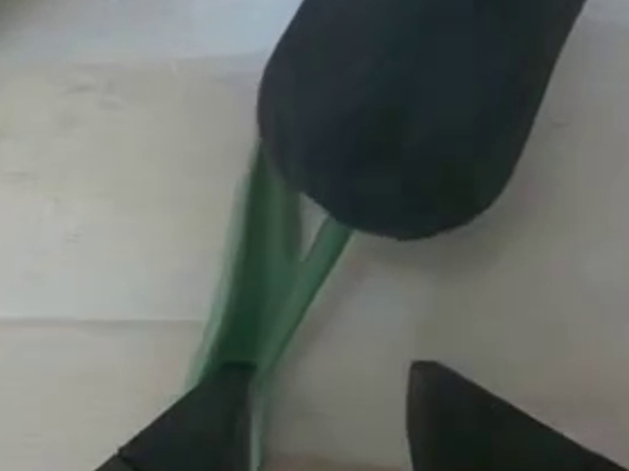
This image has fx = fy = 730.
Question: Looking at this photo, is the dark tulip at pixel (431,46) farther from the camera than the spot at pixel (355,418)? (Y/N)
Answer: N.

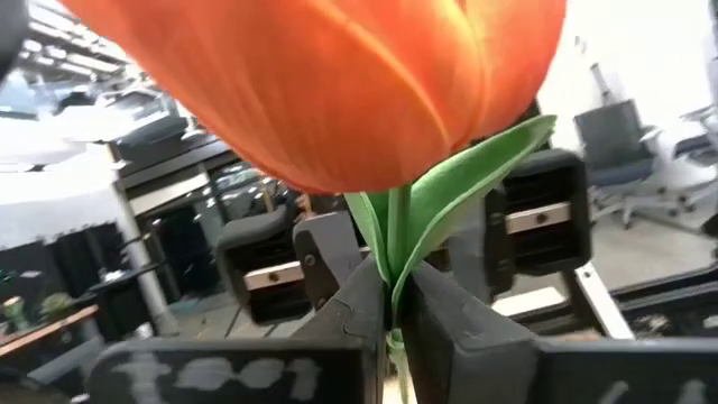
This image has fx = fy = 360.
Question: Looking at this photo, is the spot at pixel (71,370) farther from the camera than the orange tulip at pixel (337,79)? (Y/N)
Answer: Y.

